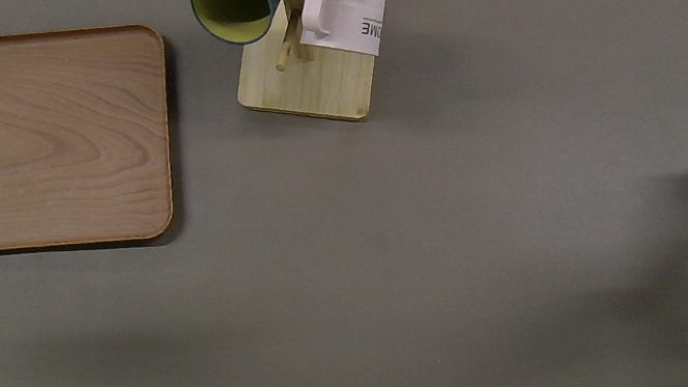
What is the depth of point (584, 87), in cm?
87.7
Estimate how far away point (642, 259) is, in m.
0.852
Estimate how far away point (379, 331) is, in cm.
84.7
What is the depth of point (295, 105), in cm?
86.4
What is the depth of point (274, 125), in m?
0.872
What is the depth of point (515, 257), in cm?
85.3
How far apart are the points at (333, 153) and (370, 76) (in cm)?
10.4
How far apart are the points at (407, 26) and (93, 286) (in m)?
0.501
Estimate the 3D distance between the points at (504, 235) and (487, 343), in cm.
13.3
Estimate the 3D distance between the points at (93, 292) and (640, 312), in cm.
65.8
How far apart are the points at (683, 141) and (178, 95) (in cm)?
62.6
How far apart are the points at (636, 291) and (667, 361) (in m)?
0.091
